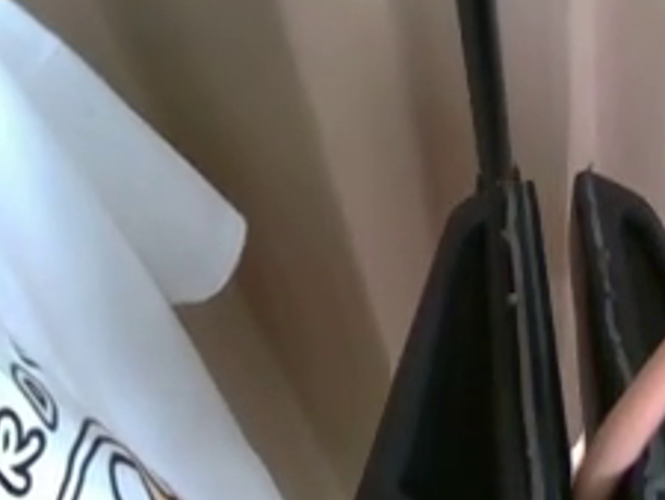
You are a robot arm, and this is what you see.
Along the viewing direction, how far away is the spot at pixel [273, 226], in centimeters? 82.3 cm, roughly.
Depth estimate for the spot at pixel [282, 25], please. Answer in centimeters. About 64.8 cm from the camera.
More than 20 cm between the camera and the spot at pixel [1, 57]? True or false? true
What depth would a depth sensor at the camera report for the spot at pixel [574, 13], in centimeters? 81.2 cm.
